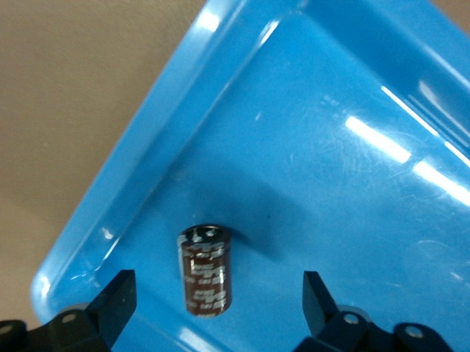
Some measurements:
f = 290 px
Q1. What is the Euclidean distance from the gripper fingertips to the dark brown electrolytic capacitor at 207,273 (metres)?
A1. 0.020 metres

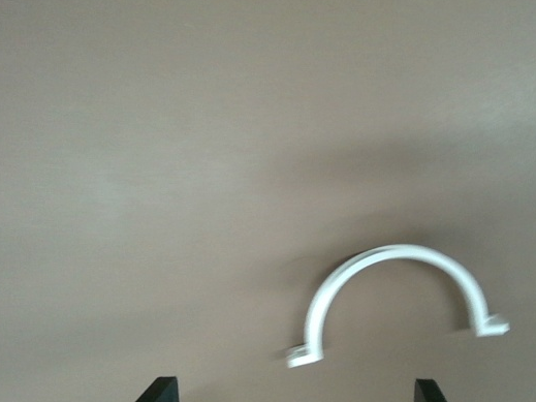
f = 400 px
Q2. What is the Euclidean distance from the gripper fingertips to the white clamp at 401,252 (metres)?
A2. 0.205 metres

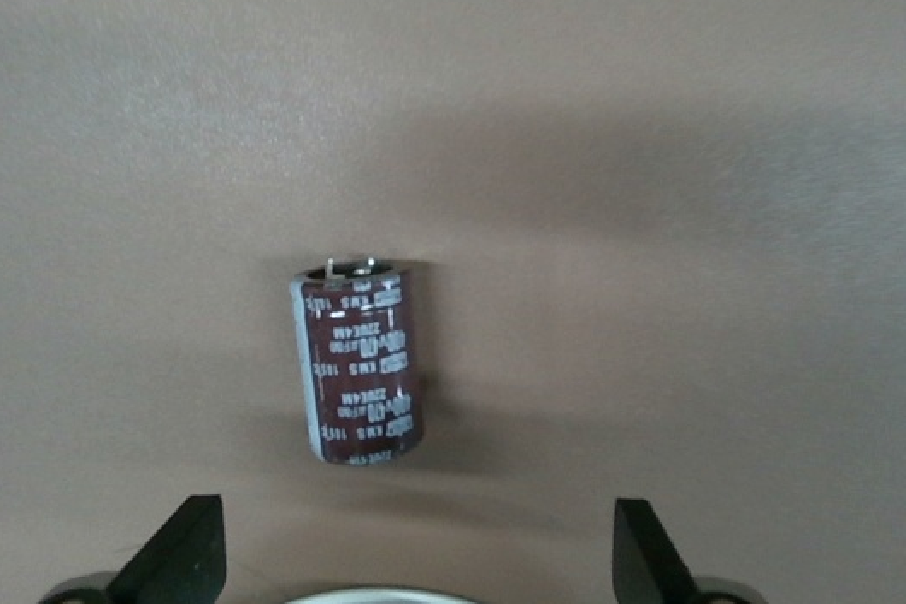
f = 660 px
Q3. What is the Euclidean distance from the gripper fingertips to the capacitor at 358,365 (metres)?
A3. 0.045 metres

